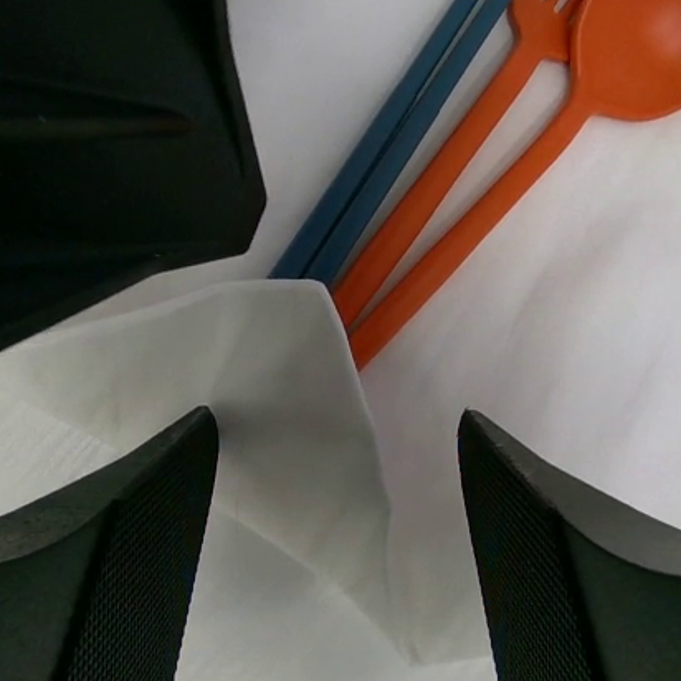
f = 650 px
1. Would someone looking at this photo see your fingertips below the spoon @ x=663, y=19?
Yes.
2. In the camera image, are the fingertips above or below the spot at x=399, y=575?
The fingertips appear above the spot at x=399, y=575 in the camera image.
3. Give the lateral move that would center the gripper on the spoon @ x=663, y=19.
My estimate is 7.9 cm to the right.
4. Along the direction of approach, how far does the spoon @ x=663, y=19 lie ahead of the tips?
Roughly 7.8 cm ahead of the tips.
